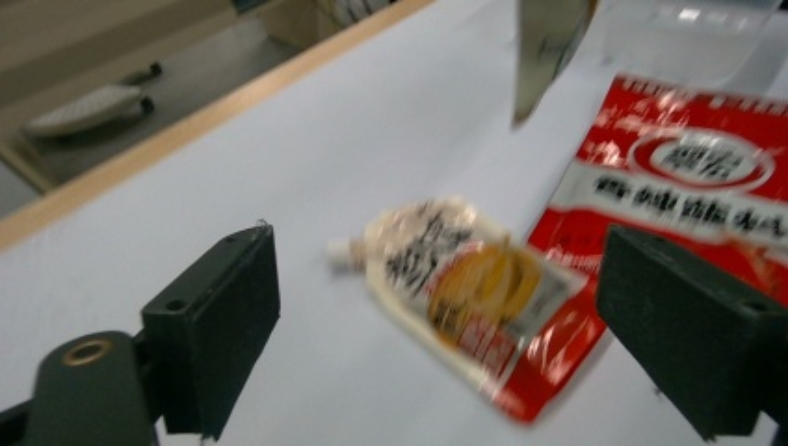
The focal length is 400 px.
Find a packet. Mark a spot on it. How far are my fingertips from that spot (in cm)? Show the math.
Where the fingertips would meet: pixel (428, 249), depth ~ 11.4 cm
Packet: pixel (469, 288), depth ~ 23.8 cm
Ahead = object depth - fingertip depth = 23.8 - 11.4 = 12.4 cm
Right of the fingertips ~ 3.4 cm
Down from the fingertips ~ 3.1 cm
Straight-line distance = sqrt(ahead**2 + right**2 + down**2) = sqrt(12.4**2 + 3.4**2 + 3.1**2) = 13.2 cm
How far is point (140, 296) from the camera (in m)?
0.292
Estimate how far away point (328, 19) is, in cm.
160.9
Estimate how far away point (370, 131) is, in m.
0.385
